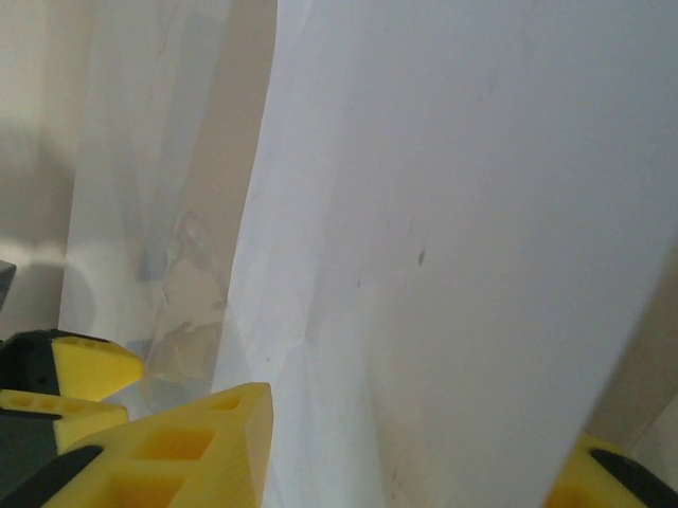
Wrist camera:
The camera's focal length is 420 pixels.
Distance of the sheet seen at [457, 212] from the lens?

About 0.137 m.

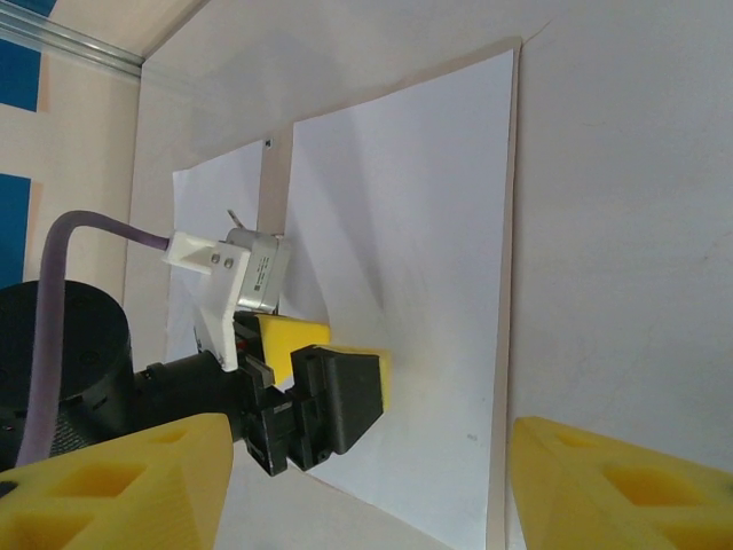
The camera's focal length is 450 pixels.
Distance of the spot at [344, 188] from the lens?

About 0.362 m.

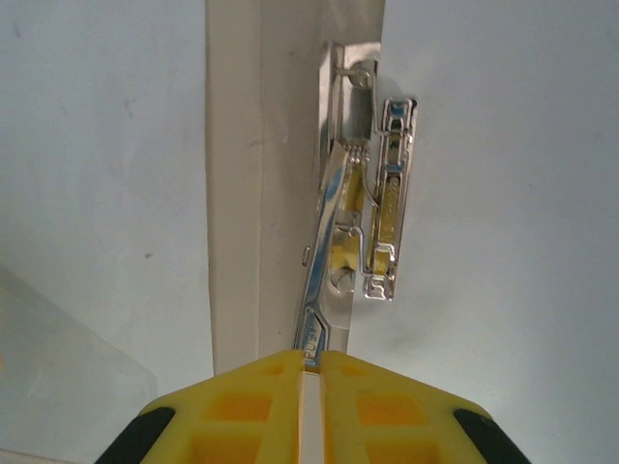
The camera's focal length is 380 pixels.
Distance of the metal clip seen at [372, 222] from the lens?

About 0.131 m.

